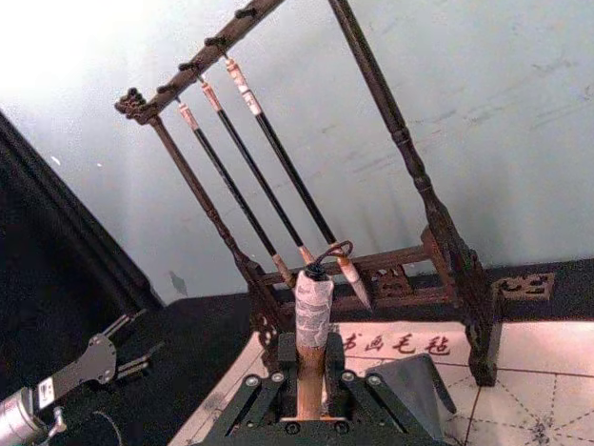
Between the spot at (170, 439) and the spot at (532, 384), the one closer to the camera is the spot at (532, 384).
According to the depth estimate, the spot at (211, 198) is 63.2 centimetres from the camera.
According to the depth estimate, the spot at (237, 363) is 52.9 centimetres from the camera.
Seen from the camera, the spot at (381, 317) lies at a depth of 44.0 centimetres.
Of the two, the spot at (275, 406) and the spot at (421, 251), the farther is the spot at (421, 251).
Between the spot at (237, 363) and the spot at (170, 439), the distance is 12.2 centimetres.
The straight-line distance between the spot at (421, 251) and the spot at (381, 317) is 15.1 centimetres.
